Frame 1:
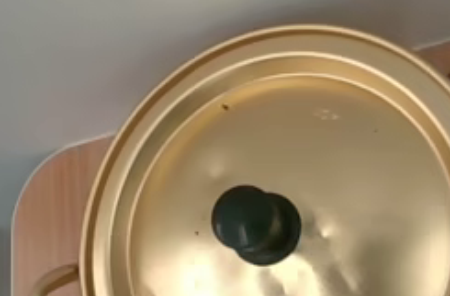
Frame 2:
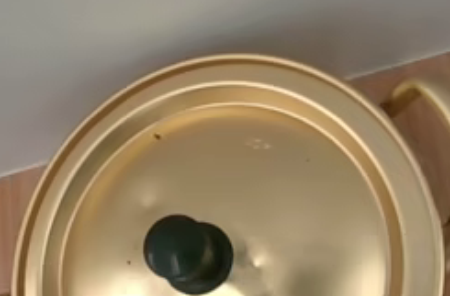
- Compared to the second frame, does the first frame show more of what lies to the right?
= no
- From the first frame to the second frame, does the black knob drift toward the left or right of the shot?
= left
